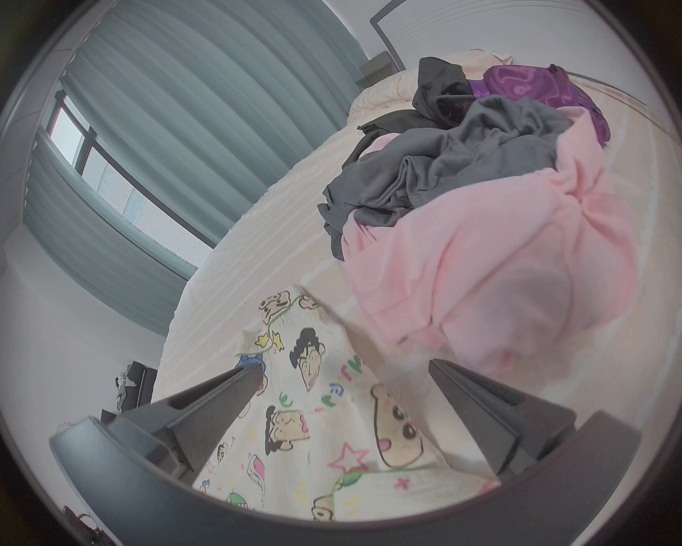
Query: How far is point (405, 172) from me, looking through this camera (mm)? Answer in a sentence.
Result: Point (405, 172) sits 142 mm from the camera.
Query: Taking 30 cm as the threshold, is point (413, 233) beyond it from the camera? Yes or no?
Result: no
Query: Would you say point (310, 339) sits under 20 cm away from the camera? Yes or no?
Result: yes
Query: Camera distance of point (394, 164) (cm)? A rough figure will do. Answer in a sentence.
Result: The range from the camera to point (394, 164) is 14 cm.
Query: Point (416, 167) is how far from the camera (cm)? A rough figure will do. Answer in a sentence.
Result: Point (416, 167) is at a depth of 13 cm.
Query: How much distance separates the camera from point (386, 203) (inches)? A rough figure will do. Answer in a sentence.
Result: The estimated depth of point (386, 203) from the camera is 7 in.
